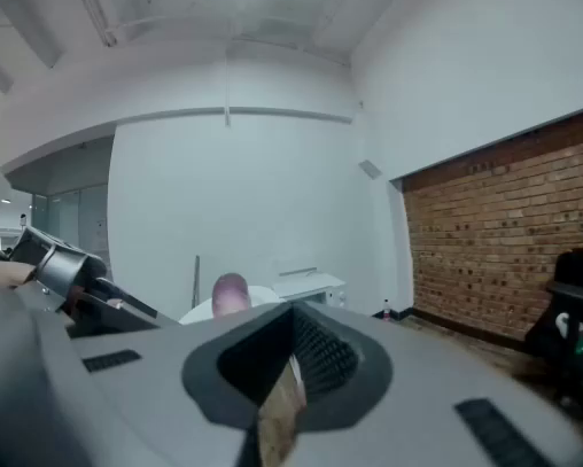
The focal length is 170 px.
Order the point at (153, 257) and the point at (271, 132) by distance to the camera: which is closest? the point at (153, 257)
How far off is the point at (139, 258) from whoever took this picture? 1.07 metres
I'm wondering how far the point at (293, 242) is from the point at (271, 132). 0.96 metres
how far away is the point at (293, 242) from the camera in this shot 1.39 metres
